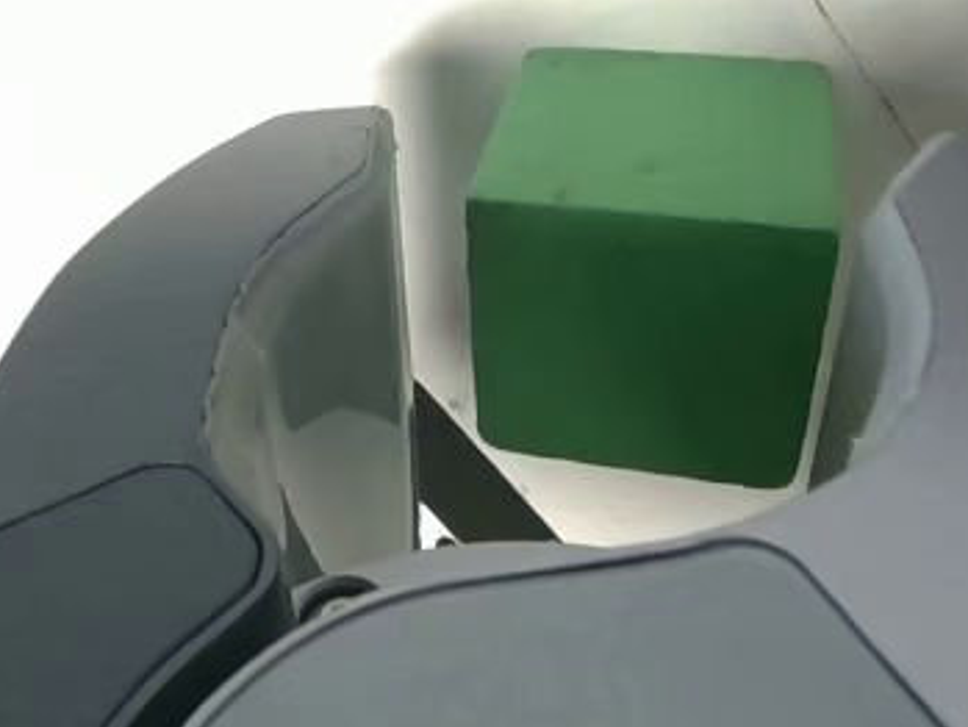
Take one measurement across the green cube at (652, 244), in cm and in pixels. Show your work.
Physical size ≈ 5.5 cm
Edge pixels: (635, 471), (667, 53)
Apparent size = sqrt((667 - 635)^2 + (471 - 53)^2) = 419 px
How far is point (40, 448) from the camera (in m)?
0.077
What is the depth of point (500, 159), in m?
0.129
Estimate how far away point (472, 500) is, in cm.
20.9
